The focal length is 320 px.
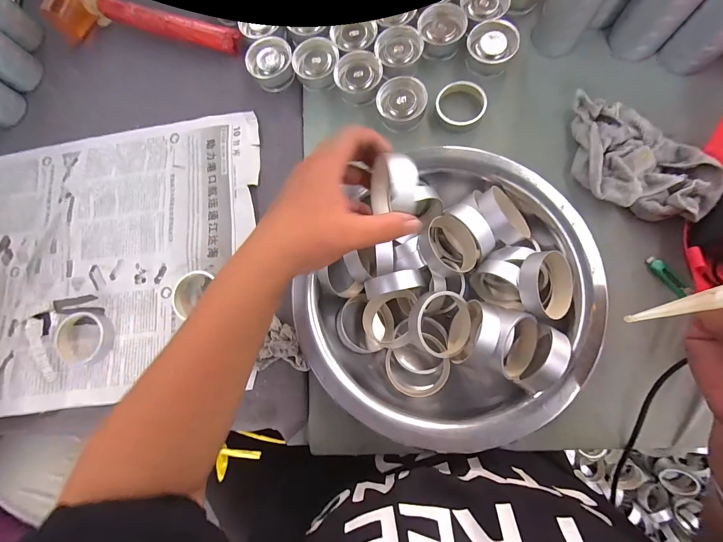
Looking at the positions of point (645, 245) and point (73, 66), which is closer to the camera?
point (645, 245)

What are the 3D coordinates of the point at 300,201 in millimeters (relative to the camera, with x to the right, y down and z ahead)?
(-43, -49, 223)

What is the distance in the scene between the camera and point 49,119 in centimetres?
53.7

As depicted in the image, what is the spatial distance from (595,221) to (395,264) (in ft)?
0.860

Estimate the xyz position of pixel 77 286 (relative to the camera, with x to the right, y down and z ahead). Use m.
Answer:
(-0.384, 0.021, 0.431)

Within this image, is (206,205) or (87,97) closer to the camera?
(206,205)

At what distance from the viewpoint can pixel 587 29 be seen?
0.422 meters

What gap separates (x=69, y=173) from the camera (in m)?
0.462

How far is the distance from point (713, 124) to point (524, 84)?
213 mm

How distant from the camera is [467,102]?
0.416 metres

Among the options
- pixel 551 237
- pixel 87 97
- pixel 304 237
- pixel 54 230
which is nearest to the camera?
pixel 304 237

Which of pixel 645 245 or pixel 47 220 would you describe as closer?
pixel 645 245

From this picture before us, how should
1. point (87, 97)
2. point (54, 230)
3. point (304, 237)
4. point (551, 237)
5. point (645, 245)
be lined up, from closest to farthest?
point (304, 237) → point (551, 237) → point (645, 245) → point (54, 230) → point (87, 97)

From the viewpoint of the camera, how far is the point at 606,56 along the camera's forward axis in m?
0.424

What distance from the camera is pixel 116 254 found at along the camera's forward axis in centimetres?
43.7

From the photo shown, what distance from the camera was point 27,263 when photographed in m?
0.443

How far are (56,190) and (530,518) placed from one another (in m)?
0.673

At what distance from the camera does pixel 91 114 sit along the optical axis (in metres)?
0.527

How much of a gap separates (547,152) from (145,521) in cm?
54.0

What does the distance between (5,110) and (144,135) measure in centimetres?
20.0

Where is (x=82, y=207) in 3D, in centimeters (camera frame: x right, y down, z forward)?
(-39.4, -9.0, 44.9)

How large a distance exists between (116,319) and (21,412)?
15.0cm

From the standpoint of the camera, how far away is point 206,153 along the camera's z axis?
445 mm
